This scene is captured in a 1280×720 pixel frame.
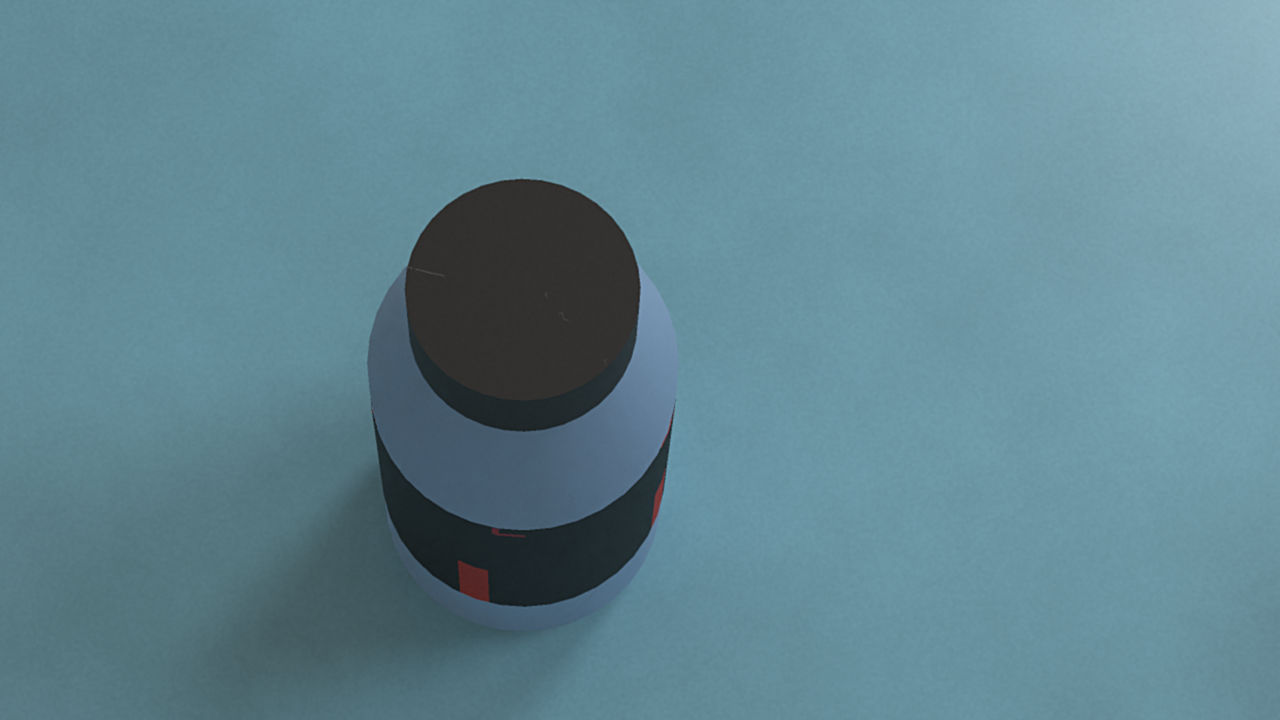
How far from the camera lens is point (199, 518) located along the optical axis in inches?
20.36

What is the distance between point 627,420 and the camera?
448mm

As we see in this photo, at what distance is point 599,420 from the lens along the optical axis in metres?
0.44

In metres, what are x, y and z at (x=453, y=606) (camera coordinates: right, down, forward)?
(-0.028, 0.037, 0.510)

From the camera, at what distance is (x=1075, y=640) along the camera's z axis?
1.691ft

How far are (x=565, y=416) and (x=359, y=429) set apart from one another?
93 millimetres

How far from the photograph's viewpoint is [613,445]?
0.45 metres

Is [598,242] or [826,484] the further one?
[826,484]

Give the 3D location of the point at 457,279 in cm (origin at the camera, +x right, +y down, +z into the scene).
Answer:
(-2.3, -1.0, 43.1)

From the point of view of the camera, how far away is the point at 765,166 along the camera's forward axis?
1.768 ft

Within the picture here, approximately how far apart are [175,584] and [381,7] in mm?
100

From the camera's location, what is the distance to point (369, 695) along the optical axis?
0.51 meters

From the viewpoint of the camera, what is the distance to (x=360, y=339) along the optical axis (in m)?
0.53

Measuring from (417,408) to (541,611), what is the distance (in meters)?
0.07

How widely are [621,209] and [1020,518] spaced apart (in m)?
0.08

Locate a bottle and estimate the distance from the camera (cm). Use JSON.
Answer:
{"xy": [523, 406], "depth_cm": 42.9}

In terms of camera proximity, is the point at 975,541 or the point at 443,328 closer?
the point at 443,328
